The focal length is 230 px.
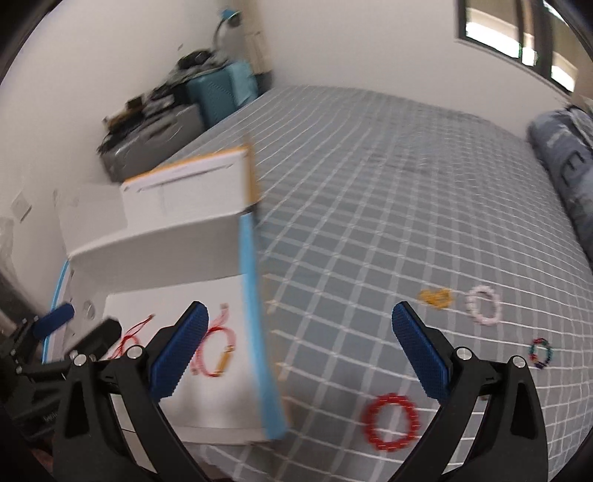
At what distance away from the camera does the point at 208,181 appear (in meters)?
0.44

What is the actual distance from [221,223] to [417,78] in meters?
1.09

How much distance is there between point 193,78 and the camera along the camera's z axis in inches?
28.92

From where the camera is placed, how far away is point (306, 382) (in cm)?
23.1

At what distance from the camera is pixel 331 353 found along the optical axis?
9.95 inches

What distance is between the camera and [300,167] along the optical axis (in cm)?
55.7

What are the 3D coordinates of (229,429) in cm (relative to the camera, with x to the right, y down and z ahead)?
(-8.7, 22.1, 18.9)

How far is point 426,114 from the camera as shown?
768 mm

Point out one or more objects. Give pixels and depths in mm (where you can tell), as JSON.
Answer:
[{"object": "pale pink bead bracelet", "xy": [482, 306]}, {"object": "red bead bracelet", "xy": [391, 421]}, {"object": "grey checked bedspread", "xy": [389, 208], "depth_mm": 433}]

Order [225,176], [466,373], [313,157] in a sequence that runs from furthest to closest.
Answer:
[313,157] → [225,176] → [466,373]

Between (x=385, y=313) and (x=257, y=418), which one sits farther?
(x=385, y=313)

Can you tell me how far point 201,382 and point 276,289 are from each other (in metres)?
0.17

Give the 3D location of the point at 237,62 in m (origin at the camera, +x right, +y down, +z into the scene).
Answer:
(-0.328, -0.901, 0.854)

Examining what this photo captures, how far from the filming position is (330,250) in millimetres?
361

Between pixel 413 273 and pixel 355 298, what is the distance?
10.4 cm

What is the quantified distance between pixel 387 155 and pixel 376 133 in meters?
0.16

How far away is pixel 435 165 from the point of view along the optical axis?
21.83 inches

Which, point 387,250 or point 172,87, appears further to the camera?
point 172,87
